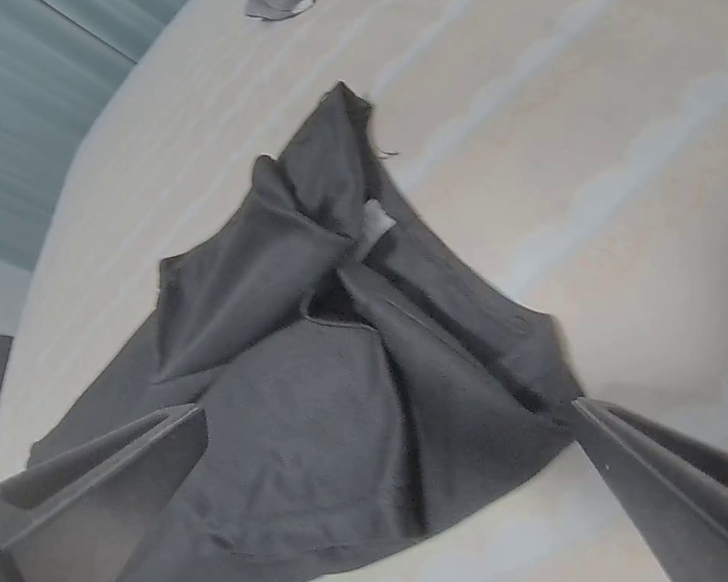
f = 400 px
The camera is separated from the spot at pixel [318, 519] by 151 mm.
The camera is separated from the spot at pixel [500, 388] by 126 mm.
The camera is separated from the spot at pixel [706, 197] by 100 mm.
The camera is separated from the spot at pixel [30, 237] by 2000 mm.
The camera is separated from the spot at pixel [47, 273] by 785 mm.
The camera is separated from the spot at pixel [387, 314] by 153 mm.
The estimated depth of the spot at pixel [67, 2] from the camera is 1065 mm.
distance from the spot at pixel [706, 197] to the spot at pixel [30, 237] is roughly 2868 mm
